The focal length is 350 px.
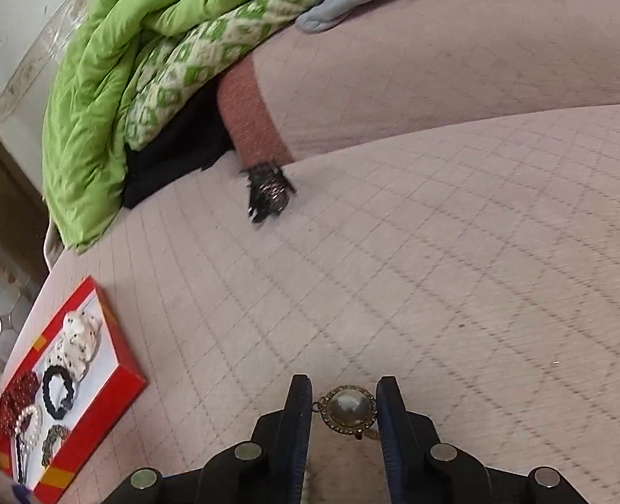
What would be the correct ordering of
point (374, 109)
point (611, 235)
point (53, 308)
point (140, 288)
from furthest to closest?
1. point (53, 308)
2. point (374, 109)
3. point (140, 288)
4. point (611, 235)

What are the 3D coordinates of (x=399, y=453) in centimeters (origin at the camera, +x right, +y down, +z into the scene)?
(2.2, 5.0, 7.3)

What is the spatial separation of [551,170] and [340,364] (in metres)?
0.256

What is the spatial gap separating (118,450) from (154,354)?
0.098 meters

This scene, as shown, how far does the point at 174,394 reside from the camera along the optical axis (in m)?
0.247

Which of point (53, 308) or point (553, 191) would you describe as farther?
point (53, 308)

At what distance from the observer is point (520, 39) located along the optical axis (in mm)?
318

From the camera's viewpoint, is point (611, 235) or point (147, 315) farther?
point (147, 315)

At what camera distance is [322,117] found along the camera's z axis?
449 millimetres

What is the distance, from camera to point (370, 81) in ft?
1.332

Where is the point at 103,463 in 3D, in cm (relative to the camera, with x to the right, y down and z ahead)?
(-18.9, 17.5, 22.1)

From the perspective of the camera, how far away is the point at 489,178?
0.278 m

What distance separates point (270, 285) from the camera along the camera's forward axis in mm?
292

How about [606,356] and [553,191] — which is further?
[553,191]

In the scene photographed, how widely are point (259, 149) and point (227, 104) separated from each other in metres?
0.092

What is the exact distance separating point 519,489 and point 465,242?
0.203m

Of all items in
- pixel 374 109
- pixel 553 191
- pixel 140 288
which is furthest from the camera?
pixel 374 109

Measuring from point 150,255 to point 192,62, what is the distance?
290mm

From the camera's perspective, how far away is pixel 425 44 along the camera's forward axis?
0.362 meters

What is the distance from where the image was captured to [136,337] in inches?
12.78

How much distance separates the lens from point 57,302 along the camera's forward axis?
1.671ft

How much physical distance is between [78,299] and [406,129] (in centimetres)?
52.0

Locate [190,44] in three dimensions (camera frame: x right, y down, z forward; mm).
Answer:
(-187, -323, 439)
